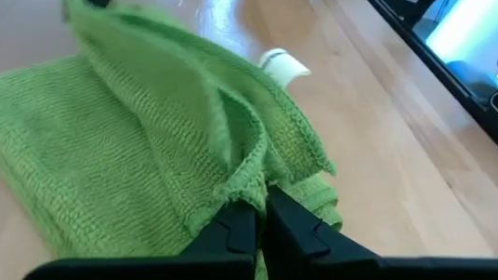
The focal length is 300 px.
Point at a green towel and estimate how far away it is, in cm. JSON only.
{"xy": [143, 131], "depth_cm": 14.0}
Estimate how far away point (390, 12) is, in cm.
40.7
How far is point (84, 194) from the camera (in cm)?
11.2
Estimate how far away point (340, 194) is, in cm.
15.2
